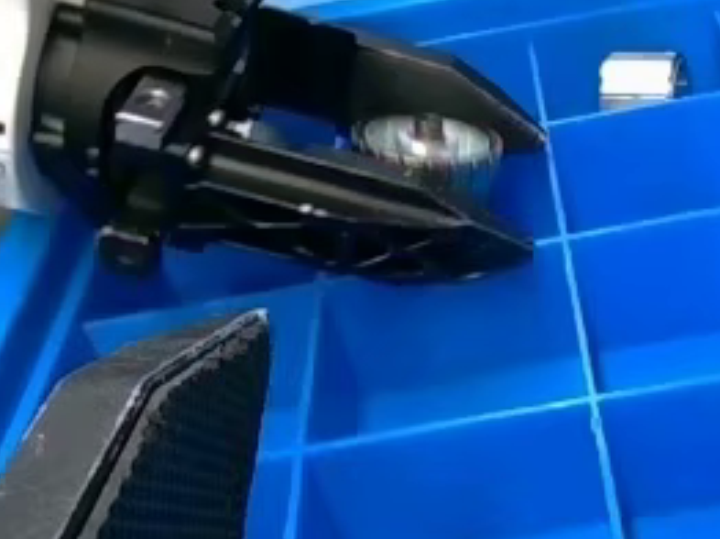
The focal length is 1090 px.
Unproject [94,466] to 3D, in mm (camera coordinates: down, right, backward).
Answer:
(13, -17, -73)

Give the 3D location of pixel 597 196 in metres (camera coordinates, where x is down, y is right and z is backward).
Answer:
(-0.018, 0.060, -0.268)

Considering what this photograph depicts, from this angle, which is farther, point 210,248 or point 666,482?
point 210,248

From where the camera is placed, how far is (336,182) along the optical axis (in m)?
0.230

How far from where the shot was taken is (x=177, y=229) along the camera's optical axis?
0.244 metres

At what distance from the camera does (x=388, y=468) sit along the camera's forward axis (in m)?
0.203

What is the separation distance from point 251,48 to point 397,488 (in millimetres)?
113

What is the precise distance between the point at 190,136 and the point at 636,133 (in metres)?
0.106

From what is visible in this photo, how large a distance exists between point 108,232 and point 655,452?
12.7 cm

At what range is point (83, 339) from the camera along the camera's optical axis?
0.822ft

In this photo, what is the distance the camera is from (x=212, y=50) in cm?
23.4

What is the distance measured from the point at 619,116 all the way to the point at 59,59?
128mm

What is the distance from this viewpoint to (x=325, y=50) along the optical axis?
271mm

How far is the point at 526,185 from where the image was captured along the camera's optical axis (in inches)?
10.41

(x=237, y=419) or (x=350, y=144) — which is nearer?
(x=237, y=419)

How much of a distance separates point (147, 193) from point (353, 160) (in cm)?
4.4

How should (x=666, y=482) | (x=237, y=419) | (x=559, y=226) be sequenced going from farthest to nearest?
1. (x=559, y=226)
2. (x=666, y=482)
3. (x=237, y=419)

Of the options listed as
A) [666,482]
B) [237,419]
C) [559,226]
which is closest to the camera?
[237,419]

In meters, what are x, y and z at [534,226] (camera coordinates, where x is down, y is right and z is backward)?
(-0.010, 0.043, -0.263)

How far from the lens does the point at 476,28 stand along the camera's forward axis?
296 millimetres

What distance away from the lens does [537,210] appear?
0.864 ft

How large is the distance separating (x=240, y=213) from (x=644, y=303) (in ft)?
0.293

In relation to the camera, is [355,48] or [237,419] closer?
[237,419]
